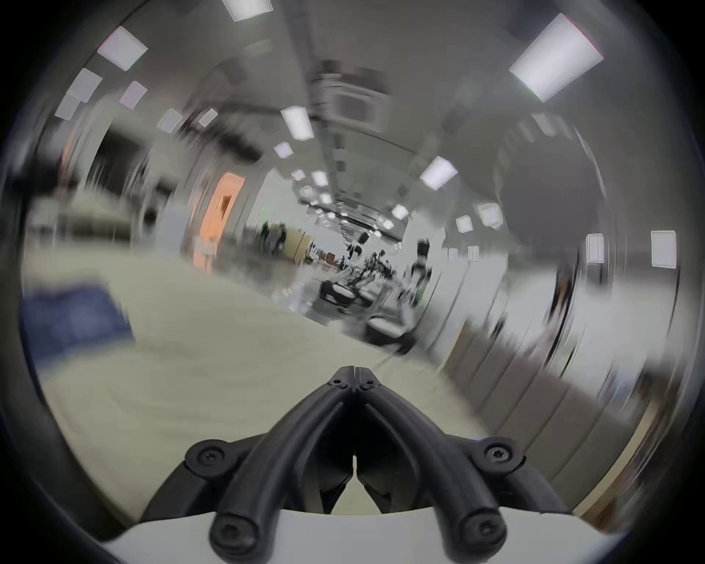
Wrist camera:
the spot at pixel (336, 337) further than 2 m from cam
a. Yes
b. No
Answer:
b. No
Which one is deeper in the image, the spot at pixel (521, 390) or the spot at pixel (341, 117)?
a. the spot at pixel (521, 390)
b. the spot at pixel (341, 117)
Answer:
b. the spot at pixel (341, 117)
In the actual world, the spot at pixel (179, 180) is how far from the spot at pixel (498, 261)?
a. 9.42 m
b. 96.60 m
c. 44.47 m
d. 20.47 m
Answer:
a. 9.42 m
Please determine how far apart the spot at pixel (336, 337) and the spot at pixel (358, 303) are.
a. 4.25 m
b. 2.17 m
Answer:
a. 4.25 m
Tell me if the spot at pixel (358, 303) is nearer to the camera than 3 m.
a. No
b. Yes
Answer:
a. No
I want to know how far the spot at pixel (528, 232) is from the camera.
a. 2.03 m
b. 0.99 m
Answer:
b. 0.99 m
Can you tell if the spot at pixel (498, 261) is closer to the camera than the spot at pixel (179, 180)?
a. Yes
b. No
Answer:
a. Yes
